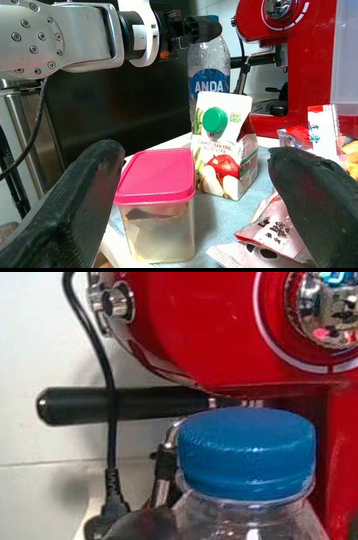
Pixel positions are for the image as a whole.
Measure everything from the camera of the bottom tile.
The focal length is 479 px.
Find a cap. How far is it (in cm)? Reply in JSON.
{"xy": [247, 451], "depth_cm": 9.4}
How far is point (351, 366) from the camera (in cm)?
23.3
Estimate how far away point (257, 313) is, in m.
0.22
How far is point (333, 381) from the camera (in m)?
0.24
